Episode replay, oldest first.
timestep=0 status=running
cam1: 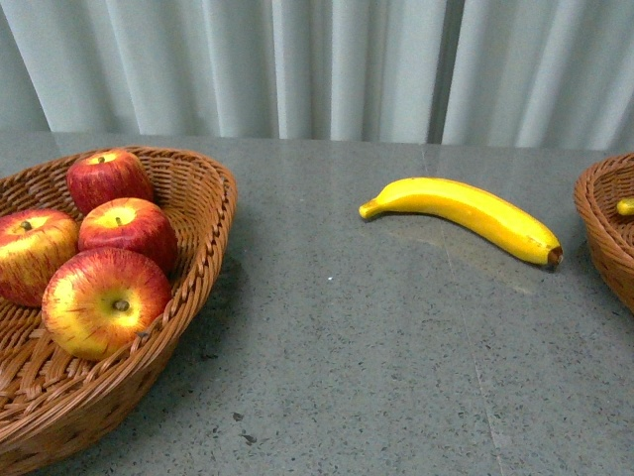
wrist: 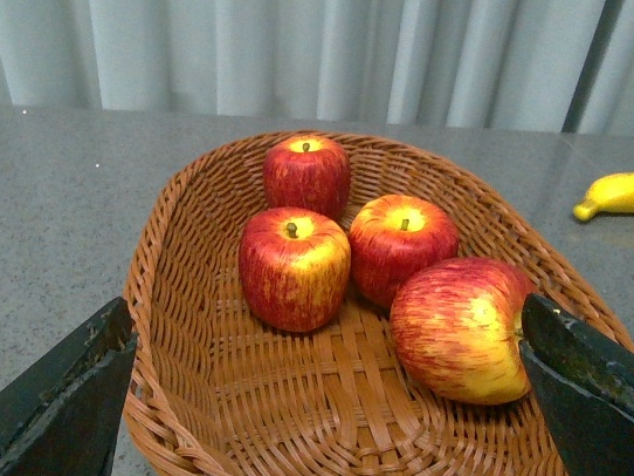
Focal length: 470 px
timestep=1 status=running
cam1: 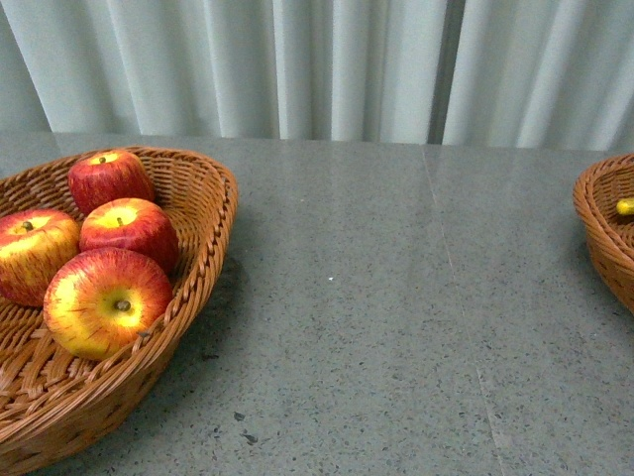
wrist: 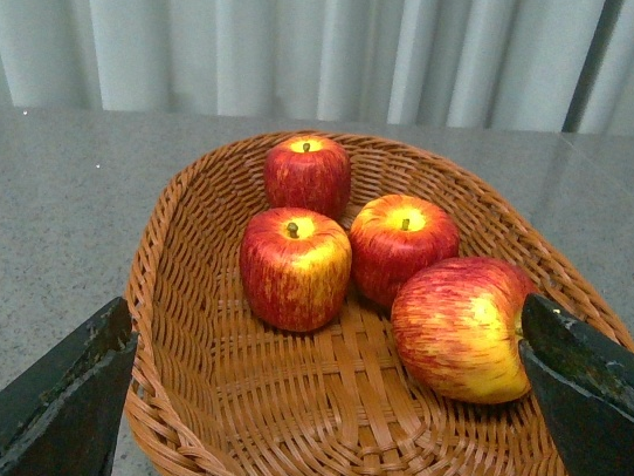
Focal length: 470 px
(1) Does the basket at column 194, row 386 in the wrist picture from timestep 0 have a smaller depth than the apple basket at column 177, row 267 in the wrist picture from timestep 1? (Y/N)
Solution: Y
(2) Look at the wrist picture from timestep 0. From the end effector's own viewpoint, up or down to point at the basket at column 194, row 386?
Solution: Down
